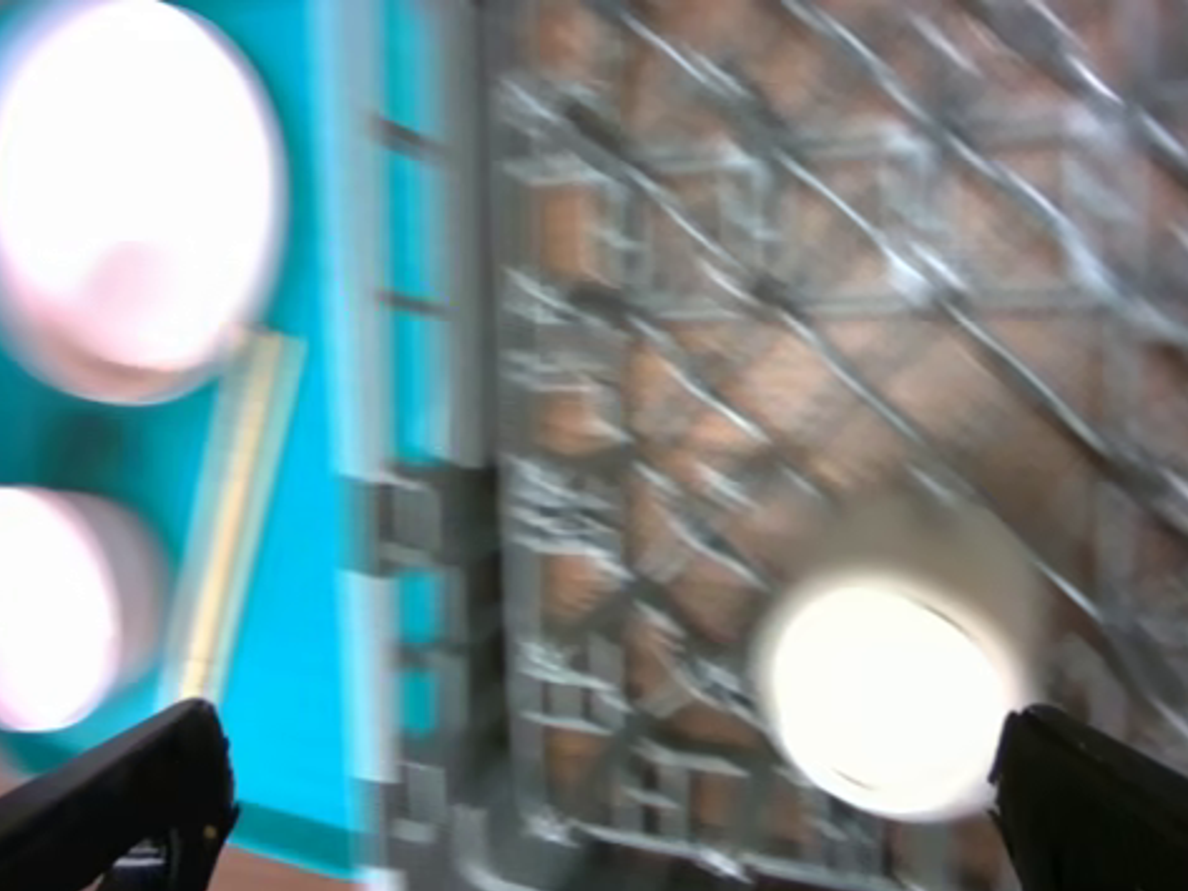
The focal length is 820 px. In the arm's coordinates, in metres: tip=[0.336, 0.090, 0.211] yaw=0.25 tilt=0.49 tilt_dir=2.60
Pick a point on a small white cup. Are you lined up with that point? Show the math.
Small white cup: pixel (902, 631)
Going straight down, the gripper lands at: (825, 500)
Offset right in the image ≈ 0.030 m
Offset up in the image ≈ -0.011 m
Image right, in the arm's axes = (cos(yaw), sin(yaw)) = (cos(0.25), sin(0.25)) = (0.969, 0.247)
Image up, in the arm's axes = (-sin(yaw), cos(yaw)) = (-0.247, 0.969)
Move = offset right * image right + offset up * image up = 0.030 * (0.969, 0.247) + (-0.011) * (-0.247, 0.969) = (0.032, -0.003) m
Target = tip + move = (0.336, 0.090) + (0.032, -0.003) = (0.368, 0.087) m
Distance to move = sqrt(0.032^2 + (-0.003)^2) = 0.032 m
Lined up (within 0.02 m)? 0.032 >= 0.02, so no
